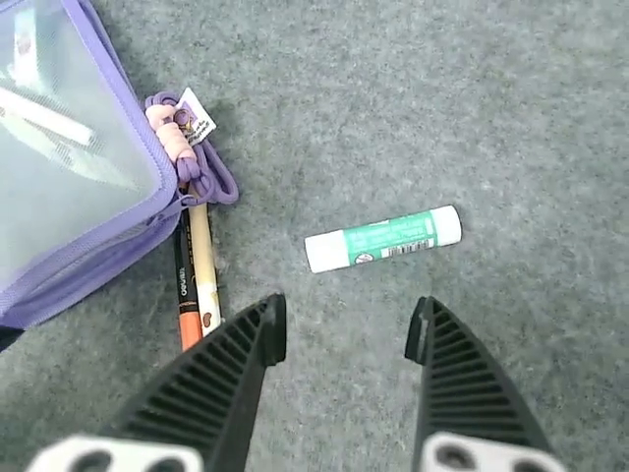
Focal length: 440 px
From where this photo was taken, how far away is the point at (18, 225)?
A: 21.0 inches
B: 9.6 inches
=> B: 9.6 inches
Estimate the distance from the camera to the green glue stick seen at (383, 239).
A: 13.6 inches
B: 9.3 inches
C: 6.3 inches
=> B: 9.3 inches
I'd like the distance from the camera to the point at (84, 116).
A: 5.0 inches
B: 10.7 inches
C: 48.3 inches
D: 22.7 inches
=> B: 10.7 inches
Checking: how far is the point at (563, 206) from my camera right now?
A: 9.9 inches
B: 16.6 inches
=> A: 9.9 inches
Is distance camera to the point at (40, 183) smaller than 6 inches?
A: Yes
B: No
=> B: No
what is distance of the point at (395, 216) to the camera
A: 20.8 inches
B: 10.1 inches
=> B: 10.1 inches
